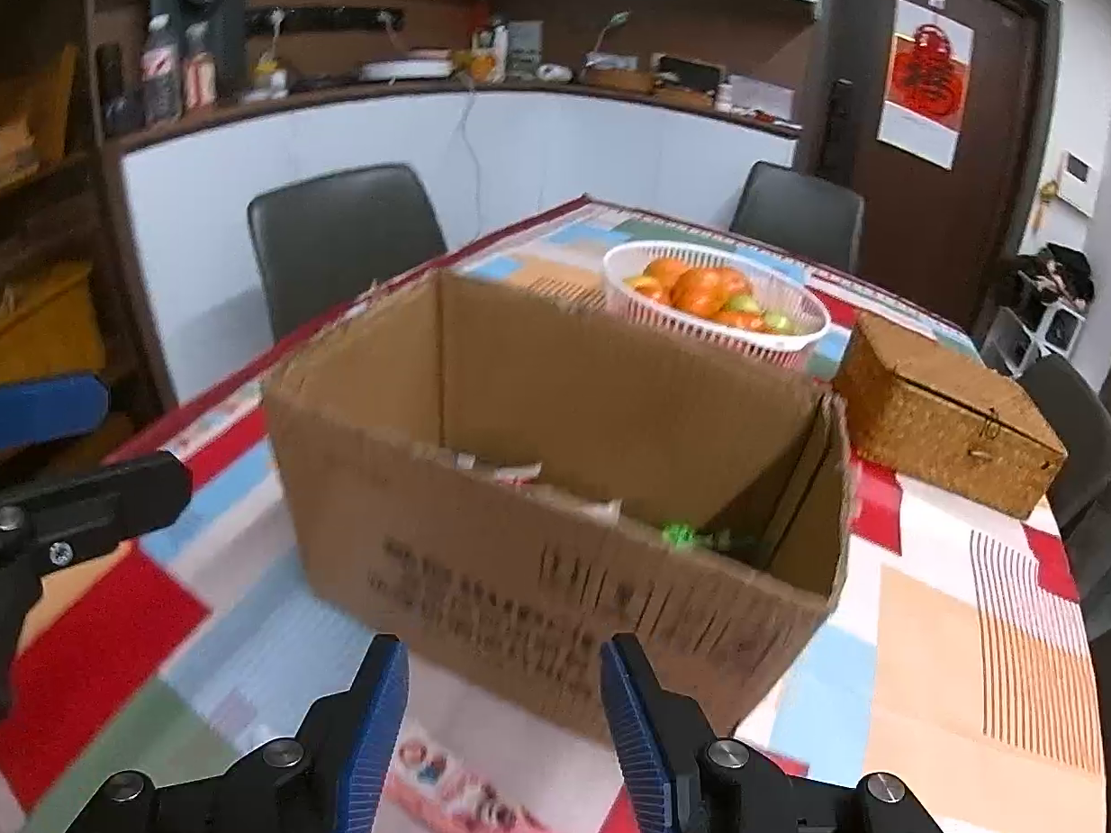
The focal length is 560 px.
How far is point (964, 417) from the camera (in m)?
0.37
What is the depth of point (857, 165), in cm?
156.0
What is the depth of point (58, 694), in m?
0.24
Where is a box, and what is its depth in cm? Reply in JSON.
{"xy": [498, 584], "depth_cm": 20.5}
